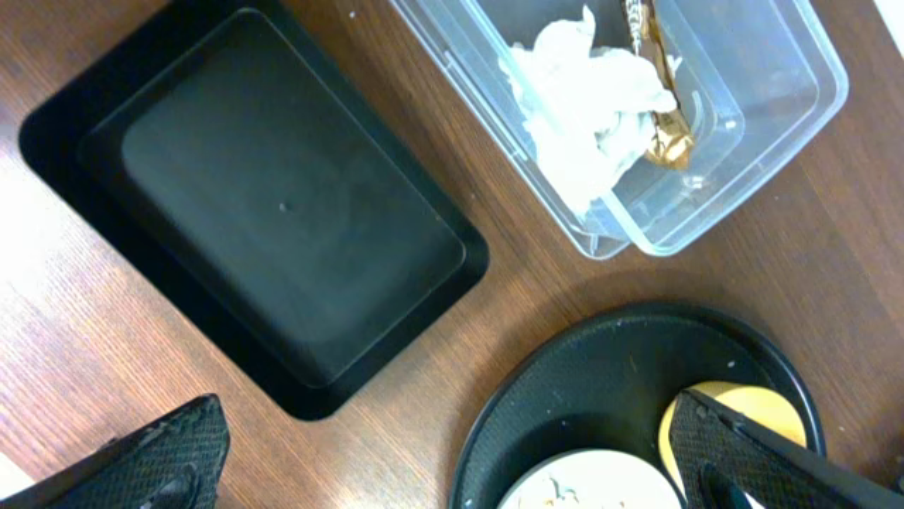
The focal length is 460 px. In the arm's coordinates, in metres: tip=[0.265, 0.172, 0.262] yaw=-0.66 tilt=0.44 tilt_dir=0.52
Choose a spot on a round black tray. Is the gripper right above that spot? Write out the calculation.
Round black tray: at (585, 396)
Where the gripper would land: (392, 279)
Error right in the picture ≈ 0.167 m
Error up in the picture ≈ -0.104 m
Picture right, in the arm's axes = (cos(yaw), sin(yaw)) = (cos(-0.66), sin(-0.66)) = (0.790, -0.613)
Picture up, in the arm's axes = (-sin(yaw), cos(yaw)) = (0.613, 0.790)
Move = error right · picture right + error up · picture up = 0.167 · (0.790, -0.613) + (-0.104) · (0.613, 0.790) = (0.068, -0.185) m
Target = tip + move = (0.265, 0.172) + (0.068, -0.185) = (0.333, -0.013) m
Length of the move = √(0.068² + (-0.185)²) = 0.197 m
Lined up (within 0.02 m)? 0.197 ≥ 0.02, so no
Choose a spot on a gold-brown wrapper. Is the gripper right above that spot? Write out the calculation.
Gold-brown wrapper: at (673, 142)
Where the gripper would land: (392, 279)
Error right in the picture ≈ 0.221 m
Error up in the picture ≈ 0.112 m
Picture right, in the arm's axes = (cos(yaw), sin(yaw)) = (cos(-0.66), sin(-0.66)) = (0.790, -0.613)
Picture up, in the arm's axes = (-sin(yaw), cos(yaw)) = (0.613, 0.790)
Move = error right · picture right + error up · picture up = 0.221 · (0.790, -0.613) + 0.112 · (0.613, 0.790) = (0.243, -0.047) m
Target = tip + move = (0.265, 0.172) + (0.243, -0.047) = (0.508, 0.125) m
Length of the move = √(0.243² + (-0.047)²) = 0.248 m
Lined up (within 0.02 m)? 0.248 ≥ 0.02, so no
